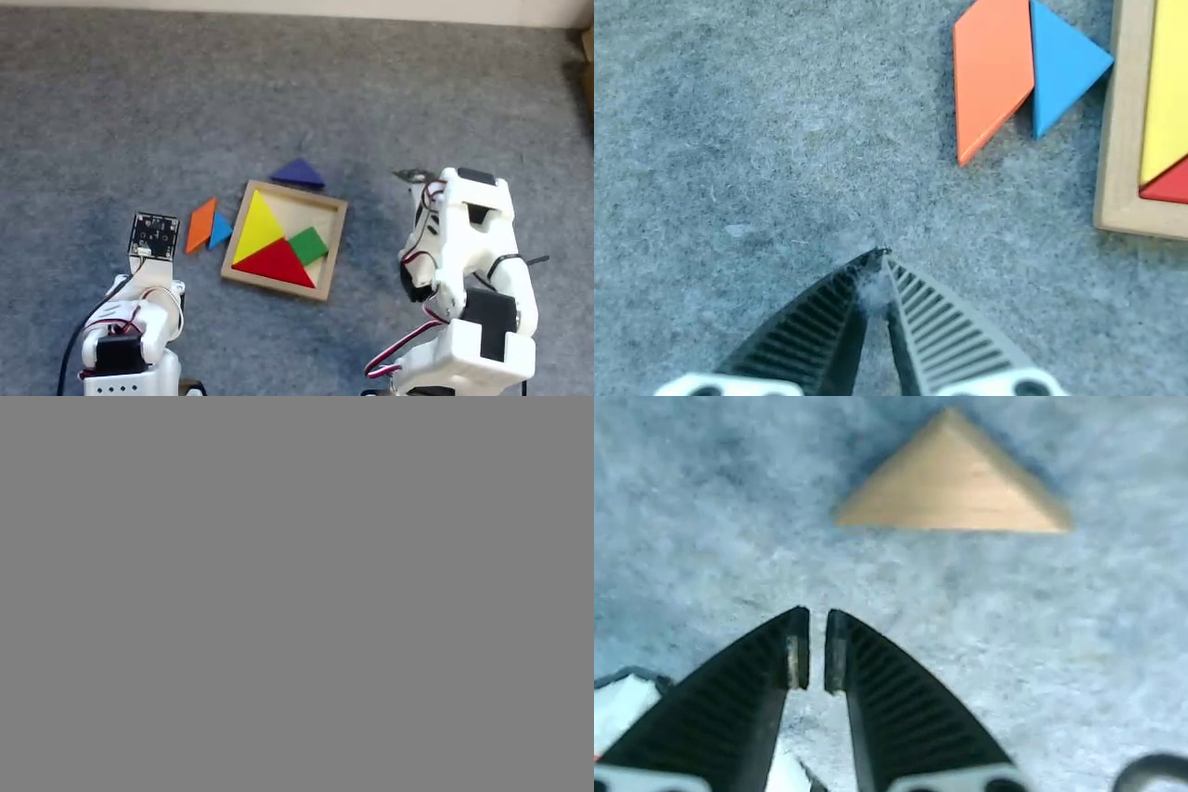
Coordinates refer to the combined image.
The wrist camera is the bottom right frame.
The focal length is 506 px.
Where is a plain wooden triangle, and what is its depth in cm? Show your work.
Pixel: (952, 486)
Edges: (953, 529), (956, 411)
Apparent span = sqrt((956 - 953)^2 + (529 - 411)^2) = 118 px
True span: about 2.4 cm
Distance from the camera = focal length * true span / apparent span = 506 * 2.4 / 118 = 10.3 cm
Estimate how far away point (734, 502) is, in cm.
12.4
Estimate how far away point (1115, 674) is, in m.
0.134
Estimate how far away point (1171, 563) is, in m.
0.106
